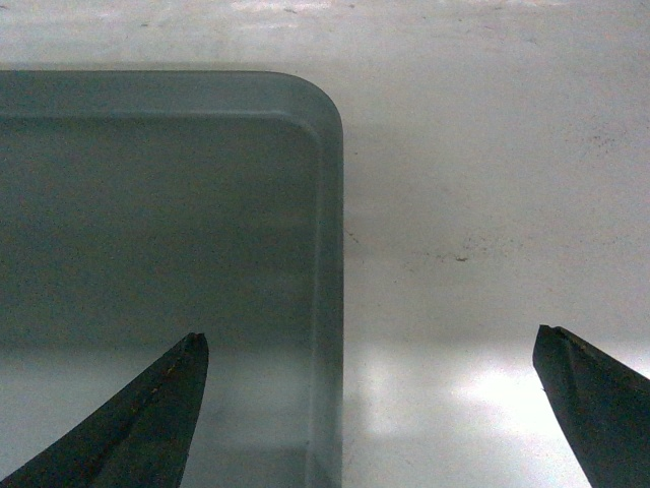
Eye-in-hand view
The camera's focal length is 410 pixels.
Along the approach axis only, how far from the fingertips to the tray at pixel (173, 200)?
0.072 meters.
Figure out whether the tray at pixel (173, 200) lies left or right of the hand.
Left.
